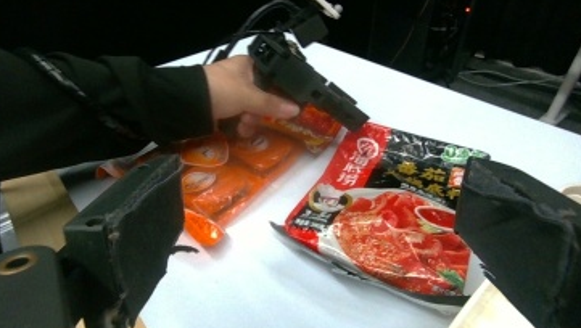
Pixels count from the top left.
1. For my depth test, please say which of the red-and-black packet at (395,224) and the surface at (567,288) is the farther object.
red-and-black packet at (395,224)
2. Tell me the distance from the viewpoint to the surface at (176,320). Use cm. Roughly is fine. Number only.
25
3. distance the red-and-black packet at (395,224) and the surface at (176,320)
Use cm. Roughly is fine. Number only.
18
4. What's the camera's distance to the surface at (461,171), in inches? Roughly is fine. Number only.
14
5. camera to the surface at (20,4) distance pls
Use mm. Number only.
864
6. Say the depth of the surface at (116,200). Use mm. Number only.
70
